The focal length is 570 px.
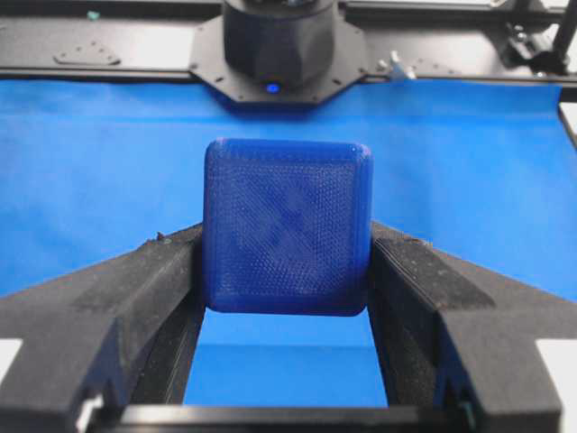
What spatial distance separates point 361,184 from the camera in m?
0.129

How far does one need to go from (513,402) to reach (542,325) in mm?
17

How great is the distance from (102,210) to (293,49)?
0.236m

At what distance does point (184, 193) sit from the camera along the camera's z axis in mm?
498

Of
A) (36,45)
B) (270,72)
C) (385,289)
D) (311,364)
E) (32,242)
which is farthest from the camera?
(36,45)

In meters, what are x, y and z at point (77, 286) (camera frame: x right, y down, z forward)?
(-0.037, 0.013, 0.105)

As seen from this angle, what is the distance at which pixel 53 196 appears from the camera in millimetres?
493

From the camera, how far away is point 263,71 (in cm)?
56.7

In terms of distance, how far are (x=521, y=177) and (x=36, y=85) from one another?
0.485 metres

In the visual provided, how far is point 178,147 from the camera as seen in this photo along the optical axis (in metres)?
0.538

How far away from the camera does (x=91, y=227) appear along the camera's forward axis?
0.469 meters

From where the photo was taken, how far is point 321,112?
0.571m

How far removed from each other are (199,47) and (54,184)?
21.9cm

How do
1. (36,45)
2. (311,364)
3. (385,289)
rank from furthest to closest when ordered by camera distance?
1. (36,45)
2. (311,364)
3. (385,289)

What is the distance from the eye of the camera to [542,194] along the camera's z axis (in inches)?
20.08

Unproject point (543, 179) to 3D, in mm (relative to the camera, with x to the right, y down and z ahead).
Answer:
(242, -31, 523)

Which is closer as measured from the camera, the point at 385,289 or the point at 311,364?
the point at 385,289

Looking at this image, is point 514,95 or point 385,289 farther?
point 514,95

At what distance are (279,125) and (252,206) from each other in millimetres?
439

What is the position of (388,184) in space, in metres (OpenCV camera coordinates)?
(0.098, -0.026, 0.513)

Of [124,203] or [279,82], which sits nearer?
[124,203]

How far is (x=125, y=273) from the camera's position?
0.113 meters
